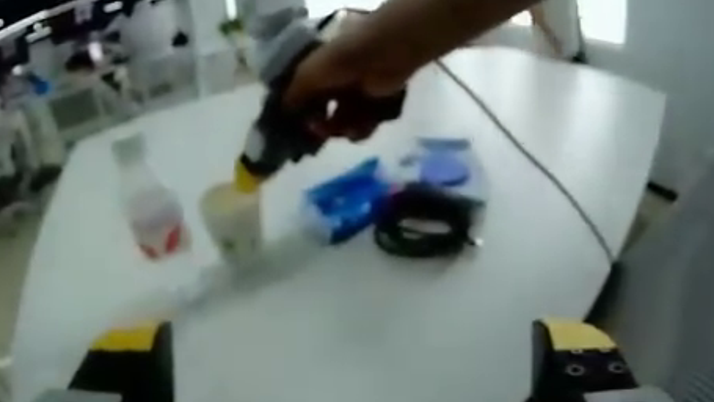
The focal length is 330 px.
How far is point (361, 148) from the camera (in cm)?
60.1
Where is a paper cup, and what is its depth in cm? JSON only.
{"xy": [231, 211], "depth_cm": 31.4}
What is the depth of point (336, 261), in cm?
35.2
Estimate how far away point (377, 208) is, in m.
0.411
